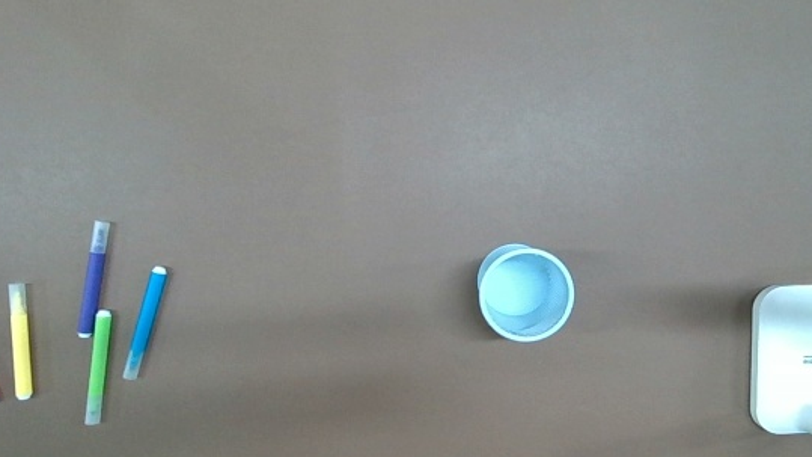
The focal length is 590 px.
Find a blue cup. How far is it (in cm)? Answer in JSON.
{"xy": [528, 294], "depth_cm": 64.0}
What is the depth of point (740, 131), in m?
0.628
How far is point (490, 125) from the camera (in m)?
0.629
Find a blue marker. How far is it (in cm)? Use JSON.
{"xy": [145, 320], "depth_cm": 64.1}
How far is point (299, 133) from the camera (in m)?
0.630
